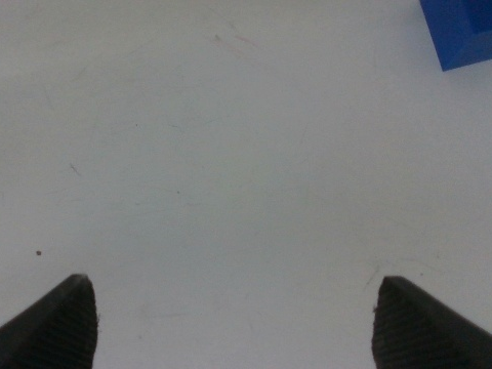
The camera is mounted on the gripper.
can u tell if the blue cube at (482, 32) is left or right of gripper
=> right
gripper pushed 0.082 metres where it points... still short of the blue cube at (482, 32)? Yes or no?
=> yes
